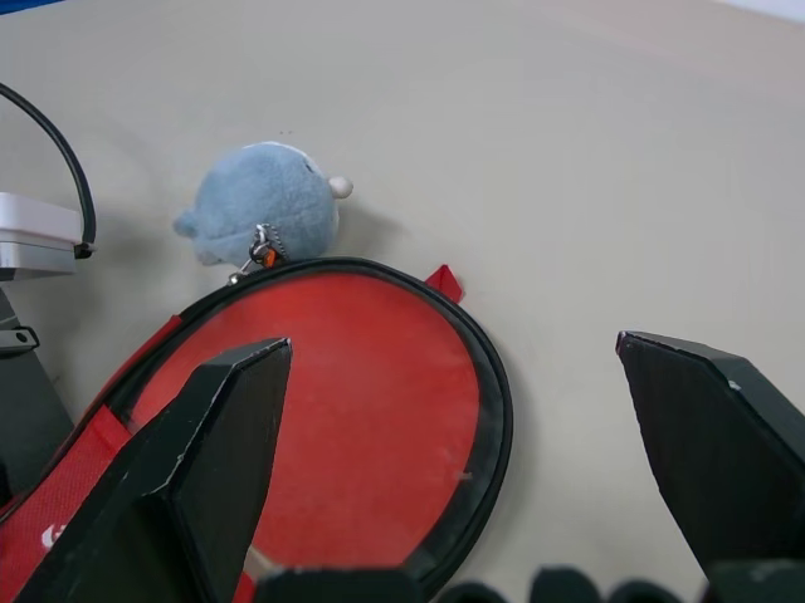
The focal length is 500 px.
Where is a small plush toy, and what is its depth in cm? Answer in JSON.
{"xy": [269, 187], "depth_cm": 26.2}
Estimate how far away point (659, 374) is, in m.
0.087
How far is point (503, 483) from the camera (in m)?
0.215
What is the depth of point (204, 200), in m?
0.267
